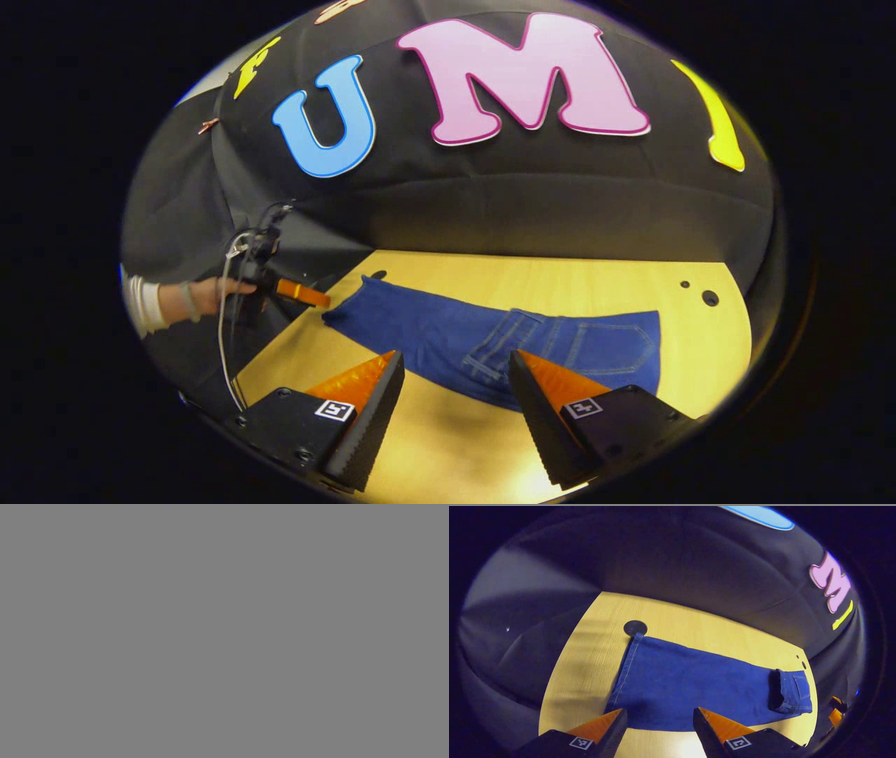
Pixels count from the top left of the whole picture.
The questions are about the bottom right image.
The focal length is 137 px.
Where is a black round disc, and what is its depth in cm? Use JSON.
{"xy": [635, 628], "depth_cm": 30.3}
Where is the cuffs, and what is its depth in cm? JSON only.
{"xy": [626, 667], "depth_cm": 24.9}
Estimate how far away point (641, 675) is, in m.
0.25
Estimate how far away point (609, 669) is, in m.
0.24
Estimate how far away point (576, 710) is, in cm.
18.8
